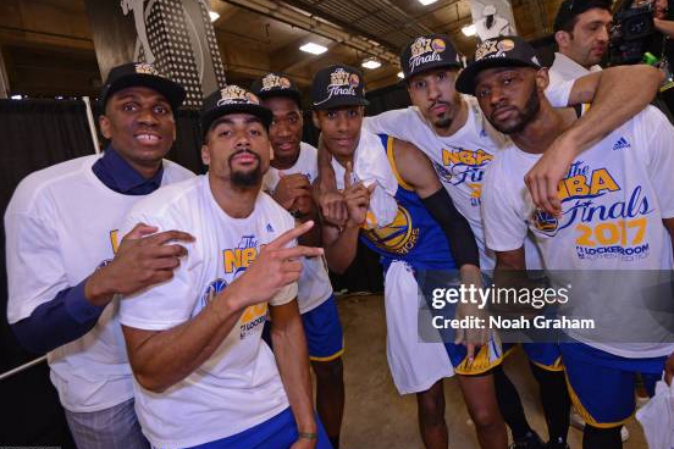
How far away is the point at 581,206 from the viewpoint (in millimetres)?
1402

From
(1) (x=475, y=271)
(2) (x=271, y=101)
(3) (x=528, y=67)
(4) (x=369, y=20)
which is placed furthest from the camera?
(4) (x=369, y=20)

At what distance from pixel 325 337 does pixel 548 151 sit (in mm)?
1720

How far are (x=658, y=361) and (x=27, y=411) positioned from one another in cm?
352

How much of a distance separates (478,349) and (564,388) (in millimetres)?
662

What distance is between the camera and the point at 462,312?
5.73 ft

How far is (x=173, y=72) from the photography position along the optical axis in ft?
12.1

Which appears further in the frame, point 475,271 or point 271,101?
point 271,101

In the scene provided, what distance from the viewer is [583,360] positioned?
5.08 ft

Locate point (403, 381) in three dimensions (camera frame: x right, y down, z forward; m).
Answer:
(0.35, 0.82, 1.93)

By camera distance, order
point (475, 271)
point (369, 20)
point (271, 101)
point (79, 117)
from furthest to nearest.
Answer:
1. point (369, 20)
2. point (79, 117)
3. point (271, 101)
4. point (475, 271)

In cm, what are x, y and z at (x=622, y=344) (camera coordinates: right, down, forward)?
(113, 48, 144)

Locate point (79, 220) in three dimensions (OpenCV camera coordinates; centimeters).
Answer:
(-98, -2, 146)

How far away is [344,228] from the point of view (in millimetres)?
1877

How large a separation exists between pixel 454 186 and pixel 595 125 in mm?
745

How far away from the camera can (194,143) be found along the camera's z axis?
3.82m

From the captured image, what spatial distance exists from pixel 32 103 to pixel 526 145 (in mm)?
3028

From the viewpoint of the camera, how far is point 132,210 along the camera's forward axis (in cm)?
134

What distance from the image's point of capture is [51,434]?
8.53 ft

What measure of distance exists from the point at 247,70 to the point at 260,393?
31.1 feet

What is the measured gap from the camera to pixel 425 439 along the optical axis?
6.33 ft

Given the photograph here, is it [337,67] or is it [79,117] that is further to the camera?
[79,117]

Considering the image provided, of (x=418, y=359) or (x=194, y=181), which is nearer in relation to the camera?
(x=194, y=181)
